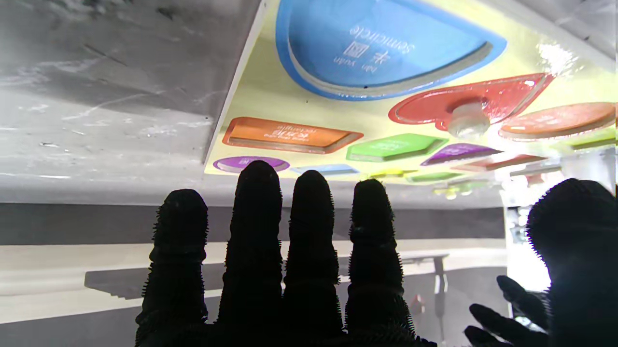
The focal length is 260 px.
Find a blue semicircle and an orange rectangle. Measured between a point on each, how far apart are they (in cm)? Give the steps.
Blue semicircle: pixel (381, 46), depth ≈ 6.6 cm
Orange rectangle: pixel (289, 135), depth ≈ 12.9 cm
Difference across the image ≈ 2.9 cm
Depth difference = 12.9 - 6.6 = 6.3 cm
Total distance = sqrt(difference across the image^2 + depth difference^2) = sqrt(2.9^2 + 6.3^2) = 6.9 cm
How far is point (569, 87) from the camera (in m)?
0.089
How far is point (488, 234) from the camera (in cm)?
98.0
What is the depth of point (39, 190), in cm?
27.4
